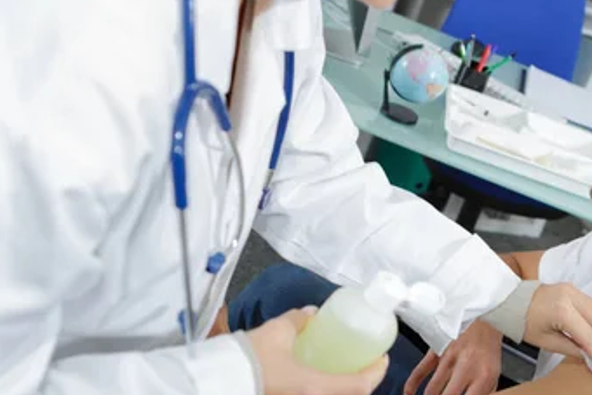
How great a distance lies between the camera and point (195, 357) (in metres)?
0.65

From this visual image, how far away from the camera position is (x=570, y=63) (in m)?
2.66

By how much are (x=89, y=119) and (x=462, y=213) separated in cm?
202

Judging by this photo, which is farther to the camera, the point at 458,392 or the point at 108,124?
the point at 458,392

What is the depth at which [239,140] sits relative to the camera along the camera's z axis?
0.84 meters

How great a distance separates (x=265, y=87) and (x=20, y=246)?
0.38 meters

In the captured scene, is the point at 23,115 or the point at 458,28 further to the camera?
the point at 458,28

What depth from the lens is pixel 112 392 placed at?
2.07ft

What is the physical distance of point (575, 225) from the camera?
355 cm

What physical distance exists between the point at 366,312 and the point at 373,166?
1.61ft

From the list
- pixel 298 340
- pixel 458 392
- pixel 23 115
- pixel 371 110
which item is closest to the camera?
pixel 23 115

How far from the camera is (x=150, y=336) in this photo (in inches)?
31.6

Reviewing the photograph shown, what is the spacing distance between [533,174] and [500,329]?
698mm

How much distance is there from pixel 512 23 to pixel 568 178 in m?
1.12

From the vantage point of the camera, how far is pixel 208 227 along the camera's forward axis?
76cm

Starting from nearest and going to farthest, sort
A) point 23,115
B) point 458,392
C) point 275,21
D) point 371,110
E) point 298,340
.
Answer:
point 23,115, point 298,340, point 275,21, point 458,392, point 371,110

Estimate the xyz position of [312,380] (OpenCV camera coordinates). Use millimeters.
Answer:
(15, 160, 675)

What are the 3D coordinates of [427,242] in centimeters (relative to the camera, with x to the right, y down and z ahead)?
(19, 7, 108)

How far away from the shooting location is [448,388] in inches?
47.3

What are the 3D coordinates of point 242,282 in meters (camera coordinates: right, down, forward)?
(-0.17, 0.27, 2.50)

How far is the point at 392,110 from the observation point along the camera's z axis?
175 cm

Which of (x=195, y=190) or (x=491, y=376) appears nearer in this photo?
(x=195, y=190)

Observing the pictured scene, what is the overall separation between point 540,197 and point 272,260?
1197mm
